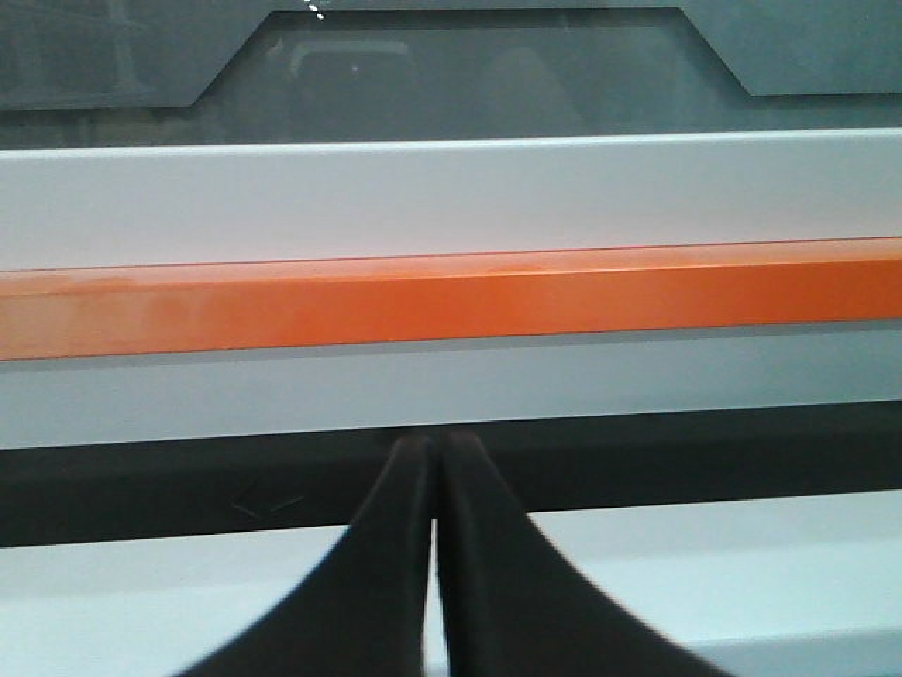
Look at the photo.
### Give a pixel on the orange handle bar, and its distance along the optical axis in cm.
(451, 296), 21 cm

